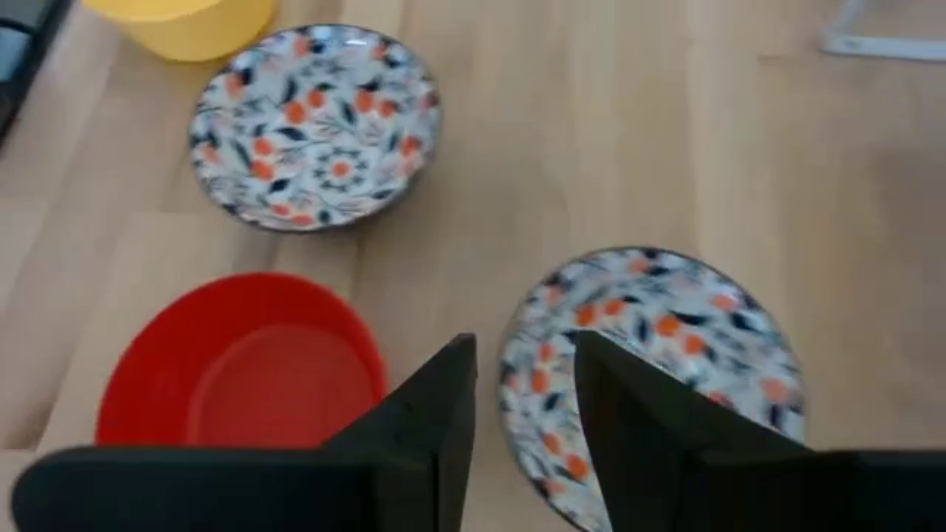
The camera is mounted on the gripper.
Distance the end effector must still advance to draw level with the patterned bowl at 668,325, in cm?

11.0 cm

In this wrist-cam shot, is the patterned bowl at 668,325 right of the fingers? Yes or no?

yes

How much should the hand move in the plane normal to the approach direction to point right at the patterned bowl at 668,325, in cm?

right: 8.1 cm; down: 5.0 cm

